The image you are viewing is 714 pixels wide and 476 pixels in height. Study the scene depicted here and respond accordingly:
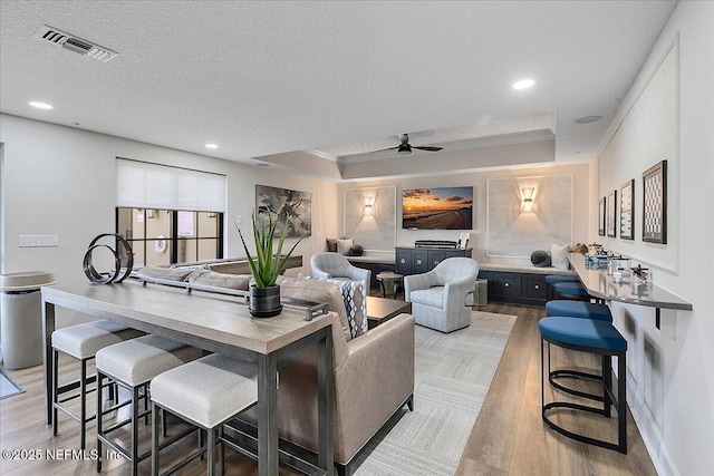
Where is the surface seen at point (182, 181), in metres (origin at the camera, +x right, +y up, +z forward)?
(-2.53, 0.83, 4.84)

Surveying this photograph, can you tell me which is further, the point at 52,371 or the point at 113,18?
the point at 52,371

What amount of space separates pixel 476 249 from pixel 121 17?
604 centimetres

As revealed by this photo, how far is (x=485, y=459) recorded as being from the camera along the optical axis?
1.91 metres

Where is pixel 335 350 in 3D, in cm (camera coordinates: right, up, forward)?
(-11, -56, 166)

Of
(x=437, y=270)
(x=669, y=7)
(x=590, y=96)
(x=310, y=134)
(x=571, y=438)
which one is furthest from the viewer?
(x=437, y=270)

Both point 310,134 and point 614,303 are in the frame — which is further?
point 310,134

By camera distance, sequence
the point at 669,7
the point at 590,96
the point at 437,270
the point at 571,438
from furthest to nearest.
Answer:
the point at 437,270 → the point at 590,96 → the point at 571,438 → the point at 669,7

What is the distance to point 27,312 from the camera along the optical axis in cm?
321

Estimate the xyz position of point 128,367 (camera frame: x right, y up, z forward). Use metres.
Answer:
(-1.13, -0.64, 1.66)

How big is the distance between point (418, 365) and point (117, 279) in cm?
267

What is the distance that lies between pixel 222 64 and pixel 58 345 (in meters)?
2.10

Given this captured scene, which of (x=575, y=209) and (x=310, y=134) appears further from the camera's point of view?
(x=575, y=209)

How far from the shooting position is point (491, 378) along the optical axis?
2951 mm

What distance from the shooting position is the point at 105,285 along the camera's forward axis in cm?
237

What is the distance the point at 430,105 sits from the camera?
10.1ft

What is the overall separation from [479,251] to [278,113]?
469 cm

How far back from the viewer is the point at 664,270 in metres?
1.83

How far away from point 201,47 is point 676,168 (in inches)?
107

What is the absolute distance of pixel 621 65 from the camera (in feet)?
7.45

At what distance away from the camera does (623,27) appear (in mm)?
1853

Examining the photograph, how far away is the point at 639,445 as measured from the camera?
6.59 feet

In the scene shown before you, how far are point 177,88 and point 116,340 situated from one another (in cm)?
192
